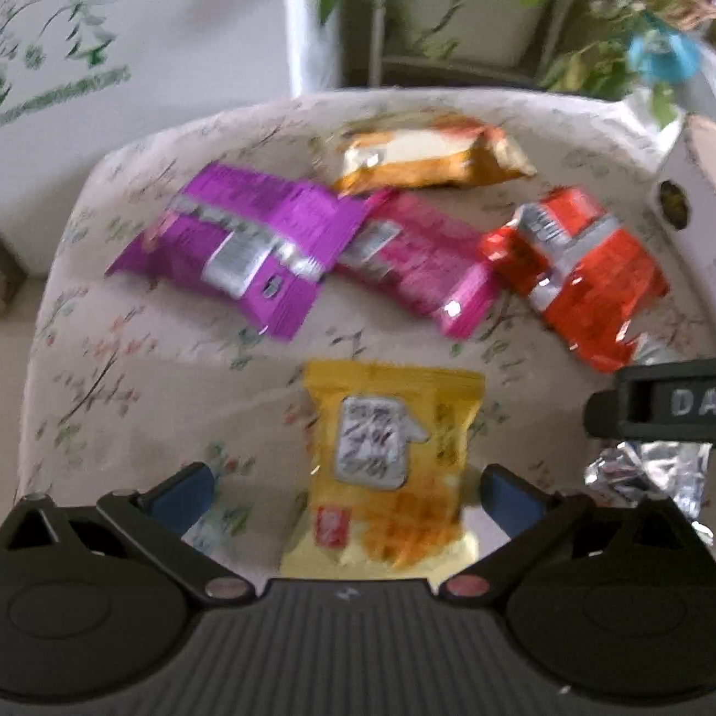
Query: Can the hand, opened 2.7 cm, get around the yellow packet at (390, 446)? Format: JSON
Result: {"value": false}
